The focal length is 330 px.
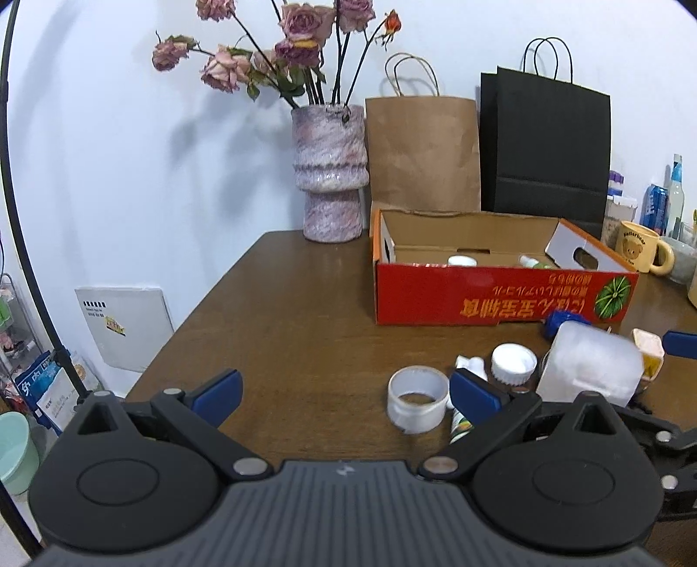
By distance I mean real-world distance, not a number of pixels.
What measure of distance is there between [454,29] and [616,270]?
0.53m

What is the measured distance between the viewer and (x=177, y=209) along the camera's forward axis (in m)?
0.69

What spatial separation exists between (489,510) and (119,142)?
0.93 metres

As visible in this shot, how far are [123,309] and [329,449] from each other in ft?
3.04

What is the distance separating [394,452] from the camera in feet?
0.65

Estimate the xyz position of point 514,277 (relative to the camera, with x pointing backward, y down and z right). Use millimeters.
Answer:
(-293, -14, 167)

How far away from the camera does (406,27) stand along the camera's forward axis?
18.54 inches

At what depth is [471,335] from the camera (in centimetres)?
31.4

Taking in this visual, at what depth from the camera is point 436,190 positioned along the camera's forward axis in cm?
55.0

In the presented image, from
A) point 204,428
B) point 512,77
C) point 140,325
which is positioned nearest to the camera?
point 204,428

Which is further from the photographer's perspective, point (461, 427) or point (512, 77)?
point (512, 77)

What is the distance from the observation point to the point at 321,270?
1.556 ft

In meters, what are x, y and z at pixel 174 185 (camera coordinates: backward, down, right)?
(-0.664, -0.251, -0.407)

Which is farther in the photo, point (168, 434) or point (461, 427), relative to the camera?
point (461, 427)

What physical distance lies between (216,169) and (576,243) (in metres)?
0.72

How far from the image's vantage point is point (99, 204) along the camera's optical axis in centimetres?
69.4

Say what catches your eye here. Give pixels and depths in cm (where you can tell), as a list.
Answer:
- plain white wall [130, 152]: 62.8 cm
- black light-stand pole [26, 261]
- dark brown wooden table [296, 314]: 36.7 cm

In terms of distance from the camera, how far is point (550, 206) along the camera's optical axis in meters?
0.50
